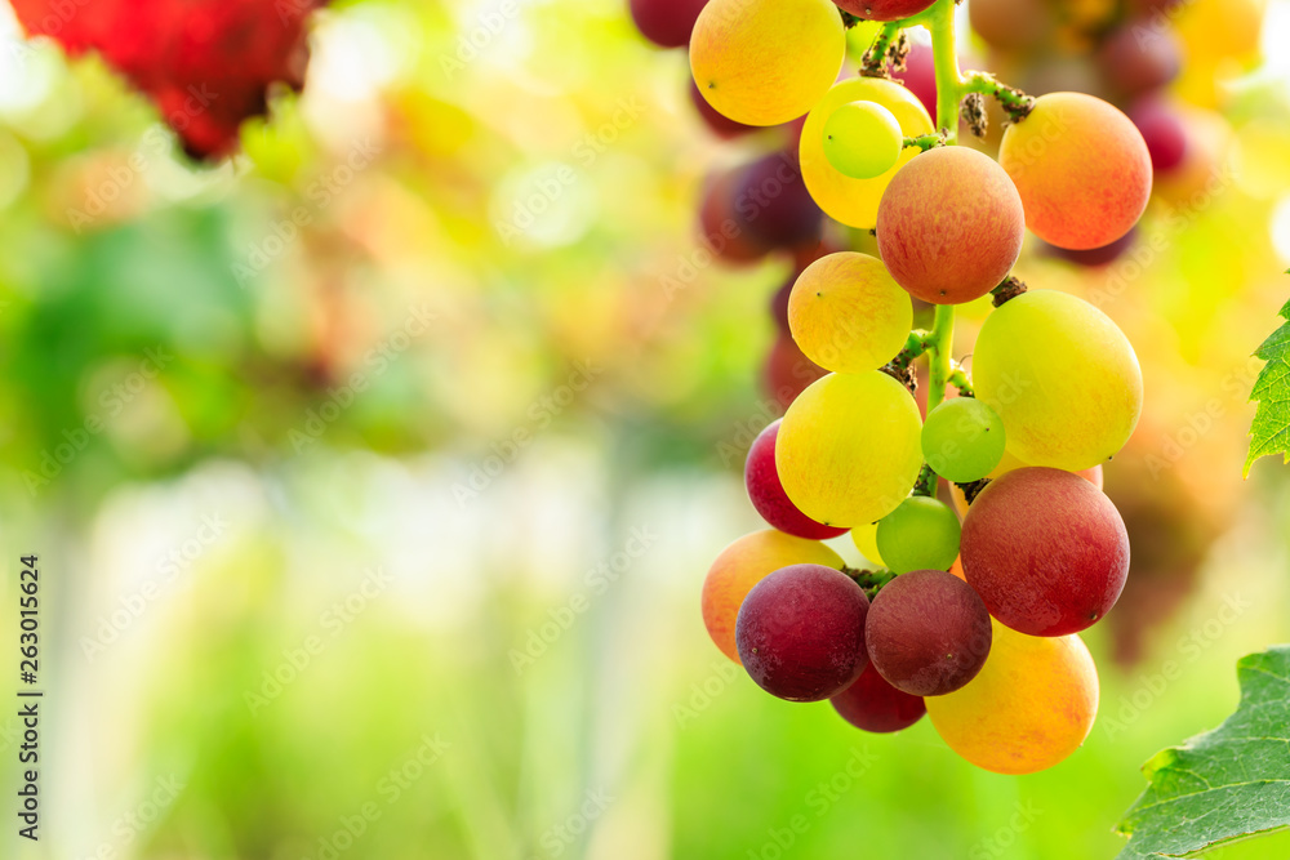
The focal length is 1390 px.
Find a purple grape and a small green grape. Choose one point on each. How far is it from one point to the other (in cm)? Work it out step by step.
Purple grape: pixel (803, 632), depth ≈ 18.1 cm
Small green grape: pixel (962, 440), depth ≈ 18.1 cm
Gap across the image ≈ 3.2 cm
Depth gap = 18.1 - 18.1 = 0.0 cm
Straight-line distance = sqrt(gap across the image^2 + depth gap^2) = sqrt(3.2^2 + 0.0^2) = 3.2 cm
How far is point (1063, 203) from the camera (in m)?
0.191
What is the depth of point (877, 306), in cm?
18.3
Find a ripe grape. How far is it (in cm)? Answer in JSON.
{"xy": [1058, 379], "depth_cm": 18.0}
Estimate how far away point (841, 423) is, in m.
0.185
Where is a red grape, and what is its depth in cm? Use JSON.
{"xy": [1045, 551], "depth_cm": 17.5}
